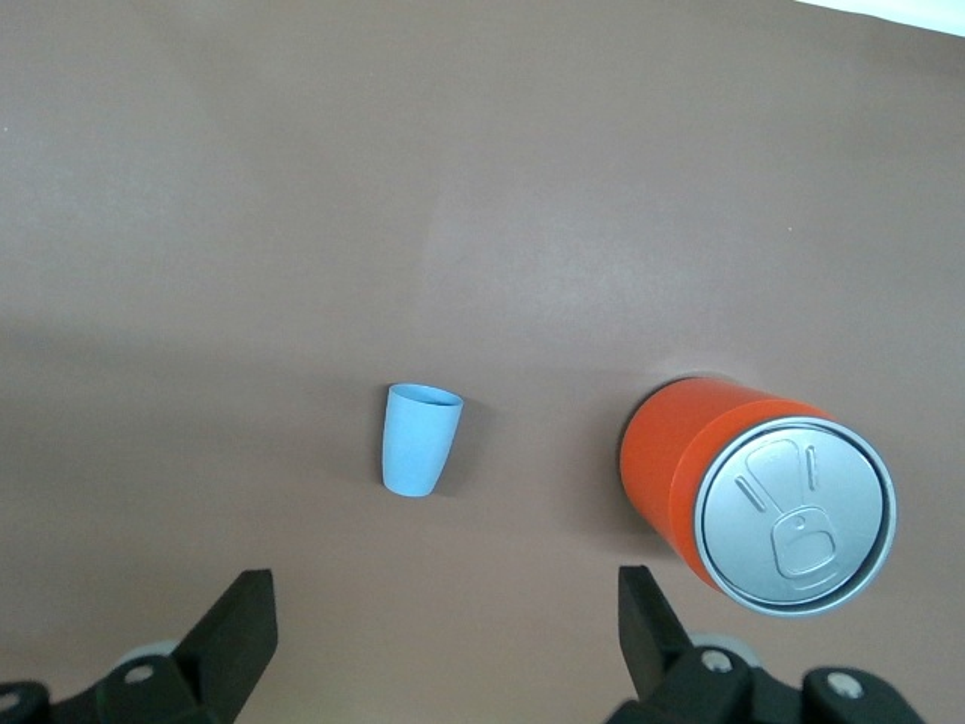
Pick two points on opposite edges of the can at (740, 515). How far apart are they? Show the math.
Physical size: about 16.6 cm
Endpoints: (700, 576), (813, 407)
Apparent size = sqrt((813 - 700)^2 + (576 - 407)^2) = 203 px
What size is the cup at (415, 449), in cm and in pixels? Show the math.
Physical size: about 11.7 cm
Endpoints: (406, 494), (428, 386)
Apparent size = sqrt((428 - 406)^2 + (494 - 386)^2) = 110 px
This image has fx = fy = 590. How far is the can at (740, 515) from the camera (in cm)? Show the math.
Depth = focal length * physical size / apparent size = 590 * 16.6 / 203 = 48.2 cm
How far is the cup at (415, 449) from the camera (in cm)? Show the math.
Depth = focal length * physical size / apparent size = 590 * 11.7 / 110 = 62.8 cm
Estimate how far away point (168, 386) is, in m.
0.64
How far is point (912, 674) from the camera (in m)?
0.69
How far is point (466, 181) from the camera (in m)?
0.62
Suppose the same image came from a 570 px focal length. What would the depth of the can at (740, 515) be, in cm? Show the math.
Depth = focal length * physical size / apparent size = 570 * 16.6 / 203 = 46.6 cm
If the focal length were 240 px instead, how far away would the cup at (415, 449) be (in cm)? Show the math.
Depth = focal length * physical size / apparent size = 240 * 11.7 / 110 = 25.5 cm
